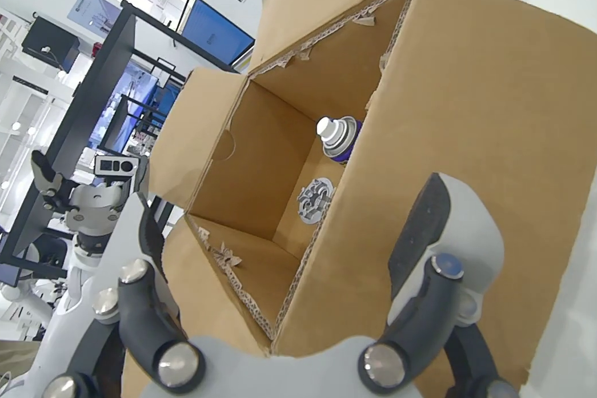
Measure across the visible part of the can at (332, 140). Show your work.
True size ≈ 4.0 cm
Opposite edges: (326, 156), (342, 117)
Apparent size = √((342 - 326)² + (156 - 117)²) = 42 px
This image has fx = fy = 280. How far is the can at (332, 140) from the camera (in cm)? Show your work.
Depth = focal length · true size / apparent size = 280 · 4.0 / 42 = 26.7 cm
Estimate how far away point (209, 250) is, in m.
0.279
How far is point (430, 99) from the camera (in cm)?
14.4
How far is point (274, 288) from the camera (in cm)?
24.0
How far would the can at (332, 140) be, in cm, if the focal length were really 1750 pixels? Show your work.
Depth = focal length · true size / apparent size = 1750 · 4.0 / 42 = 166.7 cm
